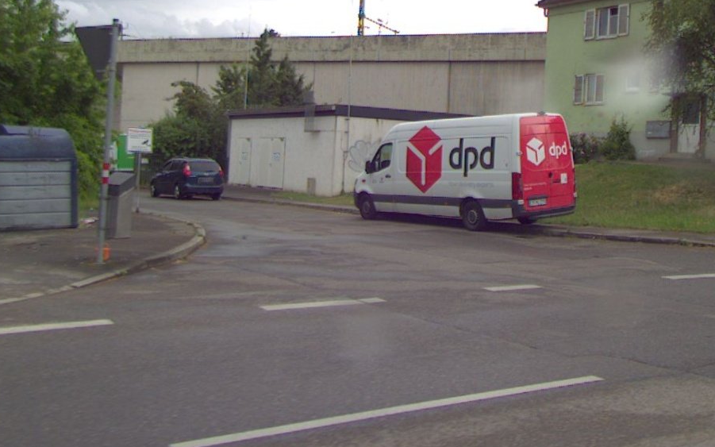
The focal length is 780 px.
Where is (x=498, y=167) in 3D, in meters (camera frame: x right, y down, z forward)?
(3.13, -1.19, 17.18)

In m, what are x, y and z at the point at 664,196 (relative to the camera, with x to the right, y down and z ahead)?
(9.03, -0.76, 22.71)

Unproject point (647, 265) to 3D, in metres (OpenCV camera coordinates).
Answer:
(4.28, 0.59, 11.48)

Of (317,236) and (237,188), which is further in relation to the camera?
(237,188)

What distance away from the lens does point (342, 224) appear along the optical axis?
17191 millimetres

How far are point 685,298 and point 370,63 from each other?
4735 centimetres

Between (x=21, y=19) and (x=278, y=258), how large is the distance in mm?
16589

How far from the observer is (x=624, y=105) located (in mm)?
33744

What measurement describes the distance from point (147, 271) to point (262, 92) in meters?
35.2

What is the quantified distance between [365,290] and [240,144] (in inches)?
1191

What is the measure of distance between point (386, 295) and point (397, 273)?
1.54 meters

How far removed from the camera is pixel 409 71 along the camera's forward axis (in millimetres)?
53353

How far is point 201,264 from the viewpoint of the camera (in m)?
10.9

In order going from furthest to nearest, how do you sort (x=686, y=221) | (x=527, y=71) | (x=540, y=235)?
1. (x=527, y=71)
2. (x=686, y=221)
3. (x=540, y=235)

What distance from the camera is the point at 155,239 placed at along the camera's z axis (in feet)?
40.2

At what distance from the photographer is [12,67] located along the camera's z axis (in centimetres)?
2256

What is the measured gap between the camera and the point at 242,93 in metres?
40.2

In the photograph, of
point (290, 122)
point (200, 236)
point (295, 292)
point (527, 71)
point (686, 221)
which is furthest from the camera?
point (527, 71)

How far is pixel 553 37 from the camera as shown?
1459 inches

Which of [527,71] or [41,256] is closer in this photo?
[41,256]

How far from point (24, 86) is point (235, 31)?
3549cm

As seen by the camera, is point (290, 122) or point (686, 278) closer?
point (686, 278)

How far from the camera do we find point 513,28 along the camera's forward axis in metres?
50.0
